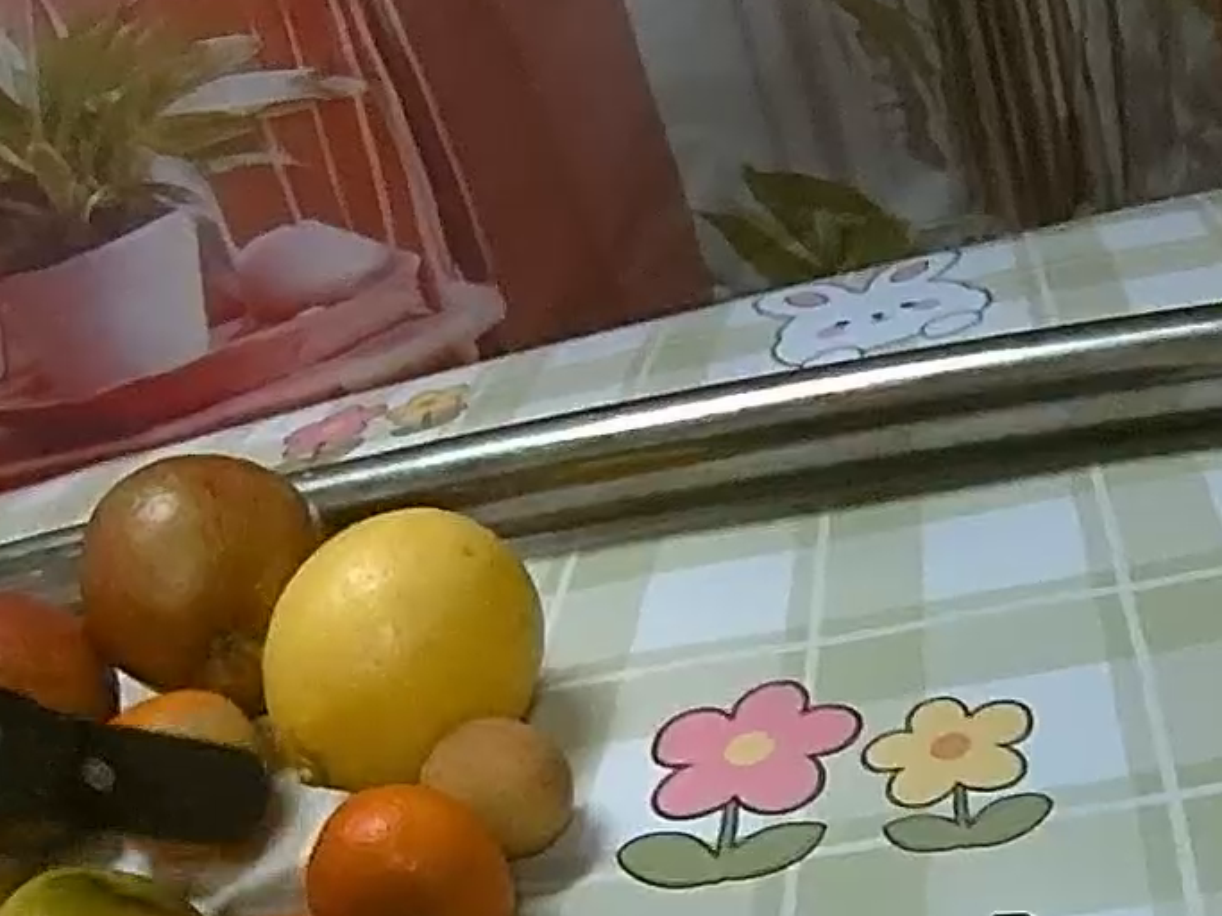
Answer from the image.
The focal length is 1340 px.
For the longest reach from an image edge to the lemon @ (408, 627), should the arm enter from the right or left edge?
right
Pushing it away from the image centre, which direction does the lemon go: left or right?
left
